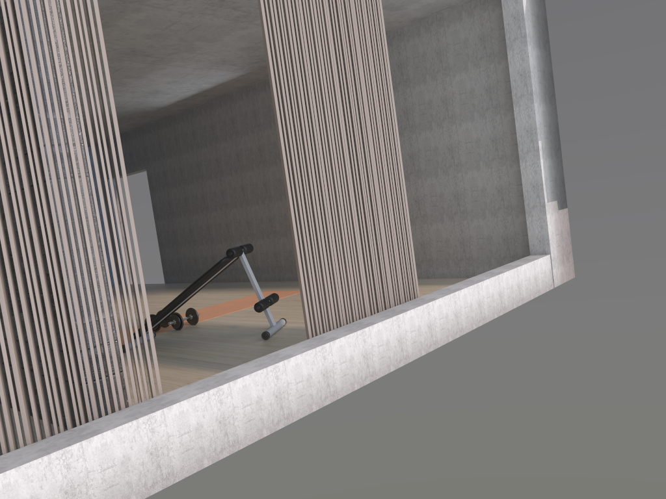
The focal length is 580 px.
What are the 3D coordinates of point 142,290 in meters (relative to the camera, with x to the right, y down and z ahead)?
(-0.83, 0.18, 2.50)

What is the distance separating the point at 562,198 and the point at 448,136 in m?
1.34

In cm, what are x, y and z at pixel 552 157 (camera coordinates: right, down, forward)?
(203, -85, 534)

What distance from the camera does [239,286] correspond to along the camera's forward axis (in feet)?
27.1

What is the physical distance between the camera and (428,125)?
621 centimetres

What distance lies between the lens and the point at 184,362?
4.17m

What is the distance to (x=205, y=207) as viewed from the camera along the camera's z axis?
9.13m

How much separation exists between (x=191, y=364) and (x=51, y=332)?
1915 mm

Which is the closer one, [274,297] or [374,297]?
[374,297]

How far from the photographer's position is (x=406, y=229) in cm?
397

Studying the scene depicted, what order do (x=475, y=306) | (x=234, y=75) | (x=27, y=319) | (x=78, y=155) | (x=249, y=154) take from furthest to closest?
(x=249, y=154), (x=234, y=75), (x=475, y=306), (x=78, y=155), (x=27, y=319)

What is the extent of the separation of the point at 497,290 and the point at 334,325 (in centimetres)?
164

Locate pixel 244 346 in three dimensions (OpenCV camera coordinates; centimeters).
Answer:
(-67, 74, 440)

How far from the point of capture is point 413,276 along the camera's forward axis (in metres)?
3.99

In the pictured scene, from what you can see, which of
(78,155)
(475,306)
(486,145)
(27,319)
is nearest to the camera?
(27,319)

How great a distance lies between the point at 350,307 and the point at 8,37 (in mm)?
2194

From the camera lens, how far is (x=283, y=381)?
2.79 metres

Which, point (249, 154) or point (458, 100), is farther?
point (249, 154)

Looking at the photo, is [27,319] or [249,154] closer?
[27,319]

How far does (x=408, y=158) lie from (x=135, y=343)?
3471 mm

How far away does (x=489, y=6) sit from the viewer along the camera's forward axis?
5.57m

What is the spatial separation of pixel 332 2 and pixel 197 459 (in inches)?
106

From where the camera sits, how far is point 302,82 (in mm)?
3319
